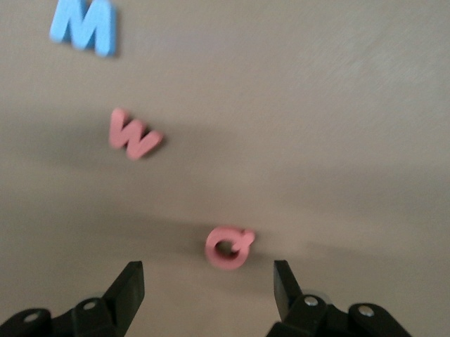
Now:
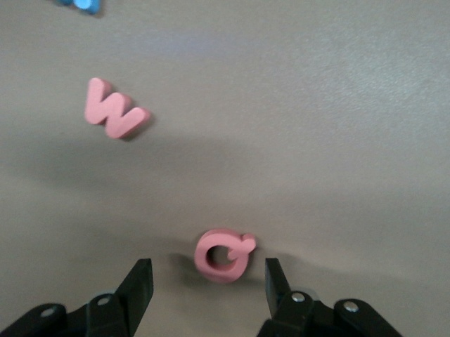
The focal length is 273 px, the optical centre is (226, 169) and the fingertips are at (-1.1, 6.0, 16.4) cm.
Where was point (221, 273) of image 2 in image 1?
[227, 262]
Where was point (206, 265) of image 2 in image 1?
[214, 256]
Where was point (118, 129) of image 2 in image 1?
[137, 151]
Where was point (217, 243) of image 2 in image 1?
[222, 238]
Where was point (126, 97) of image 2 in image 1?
[143, 123]
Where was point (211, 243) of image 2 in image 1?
[217, 238]
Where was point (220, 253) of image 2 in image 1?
[226, 245]
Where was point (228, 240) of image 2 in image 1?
[232, 235]
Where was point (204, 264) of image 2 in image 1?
[213, 255]
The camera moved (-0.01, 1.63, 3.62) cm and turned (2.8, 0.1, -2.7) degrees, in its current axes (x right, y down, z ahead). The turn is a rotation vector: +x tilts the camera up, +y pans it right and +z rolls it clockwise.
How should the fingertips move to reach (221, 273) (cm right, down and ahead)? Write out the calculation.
Match in image 1: (227, 262)
Lens distortion: small
Without the rotation = (227, 262) rotated by (-2.8, -0.1, 2.7) degrees = (222, 277)
Parallax in y = 277 - 273 = 4 px, too small to triangulate
Depth ≈ 16.2 cm
Right of the camera = (x - centre x) × depth / focal length = (221 - 226) × 16.2 / 273 = -0.3 cm
Down from the camera = (y - centre y) × depth / focal length = (273 - 169) × 16.2 / 273 = 6.2 cm
Offset = (right, down, depth) - fingertips = (-0.3, 6.2, 16.2) - (-1.1, 6.0, 16.4) = (0.8, 0.2, -0.2) cm
Between the fingers? yes
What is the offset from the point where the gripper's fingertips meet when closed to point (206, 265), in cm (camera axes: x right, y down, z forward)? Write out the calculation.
Match in image 1: (214, 256)
Lens distortion: small
Without the rotation = (214, 256) rotated by (-2.8, -0.1, 2.7) degrees = (209, 270)
Parallax in y = 270 - 265 = 5 px, too small to triangulate
Depth ≈ 16.1 cm
Right of the camera = (x - centre x) × depth / focal length = (206 - 226) × 16.1 / 273 = -1.2 cm
Down from the camera = (y - centre y) × depth / focal length = (265 - 169) × 16.1 / 273 = 5.7 cm
Offset = (right, down, depth) - fingertips = (-1.2, 5.7, 16.1) - (-1.1, 6.0, 16.4) = (-0.1, -0.3, -0.3) cm
Between the fingers? yes
